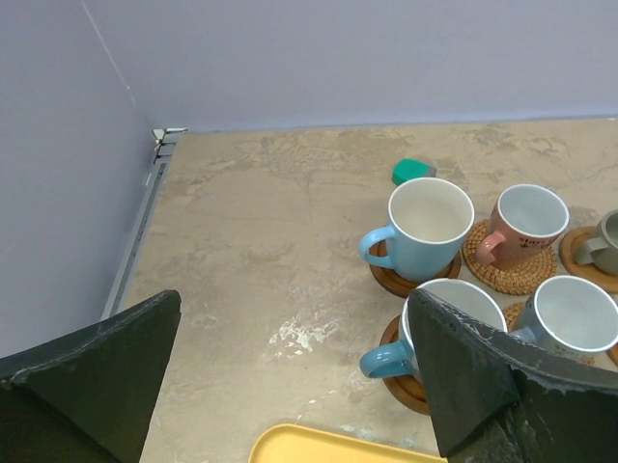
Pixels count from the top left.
> Need depth of the spot at [191, 38] from the camera. Give it in inches. Just the number.
20.6
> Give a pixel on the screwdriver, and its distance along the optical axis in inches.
Not in the image
> How far does the teal block at [413, 170] lie from the point of view of this shot? Give it in inches. Just the number.
20.5
